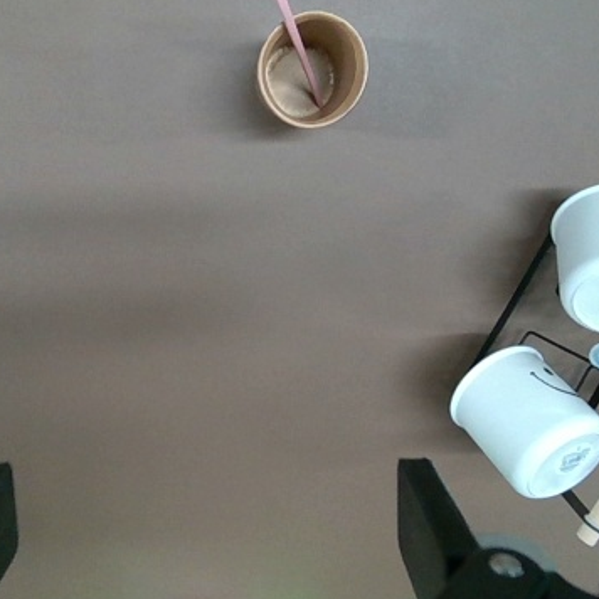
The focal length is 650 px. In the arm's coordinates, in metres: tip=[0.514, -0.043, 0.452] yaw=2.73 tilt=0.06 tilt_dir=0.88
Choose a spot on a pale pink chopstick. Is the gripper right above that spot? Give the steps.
Pale pink chopstick: pixel (285, 10)
Where the gripper would land: (242, 213)
Error right in the picture ~ 0.033 m
Error up in the picture ~ 0.159 m
Picture right, in the arm's axes = (cos(yaw), sin(yaw)) = (cos(2.73), sin(2.73)) = (-0.916, 0.400)
Picture up, in the arm's axes = (-sin(yaw), cos(yaw)) = (-0.400, -0.916)
Move = error right * picture right + error up * picture up = 0.033 * (-0.916, 0.400) + 0.159 * (-0.400, -0.916) = (-0.094, -0.132) m
New position = tip + move = (0.514, -0.043) + (-0.094, -0.132) = (0.420, -0.175) m
Distance to move = sqrt((-0.094)**2 + (-0.132)**2) = 0.162 m
Lined up (within 0.02 m)? 0.162 >= 0.02, so no
